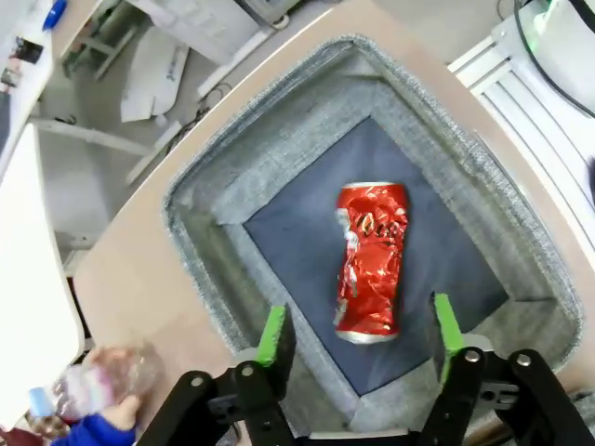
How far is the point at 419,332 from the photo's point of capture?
26.5 cm

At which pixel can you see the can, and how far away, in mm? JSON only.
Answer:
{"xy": [372, 265], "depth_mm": 248}

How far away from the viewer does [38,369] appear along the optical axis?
0.552 m

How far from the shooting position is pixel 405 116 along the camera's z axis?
265 mm

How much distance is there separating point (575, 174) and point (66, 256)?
0.955 metres

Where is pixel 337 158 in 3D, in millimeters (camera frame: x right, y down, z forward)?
(36, -63, 299)

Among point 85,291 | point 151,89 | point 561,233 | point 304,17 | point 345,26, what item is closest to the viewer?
point 561,233

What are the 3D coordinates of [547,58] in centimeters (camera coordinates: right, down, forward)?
(31.9, -21.8, 30.5)

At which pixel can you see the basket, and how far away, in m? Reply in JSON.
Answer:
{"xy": [278, 167], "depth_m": 0.312}

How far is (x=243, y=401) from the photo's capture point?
0.086 metres

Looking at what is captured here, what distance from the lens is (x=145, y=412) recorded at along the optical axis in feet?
1.306

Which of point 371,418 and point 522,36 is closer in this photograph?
point 371,418

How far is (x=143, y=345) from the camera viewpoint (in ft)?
1.306

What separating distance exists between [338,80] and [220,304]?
212 millimetres

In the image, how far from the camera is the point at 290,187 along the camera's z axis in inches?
12.35

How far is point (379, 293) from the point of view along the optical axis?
0.793 feet

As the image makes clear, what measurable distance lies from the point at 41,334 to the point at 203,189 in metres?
0.571

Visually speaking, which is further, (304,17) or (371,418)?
(304,17)

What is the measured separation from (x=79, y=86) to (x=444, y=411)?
8.553ft
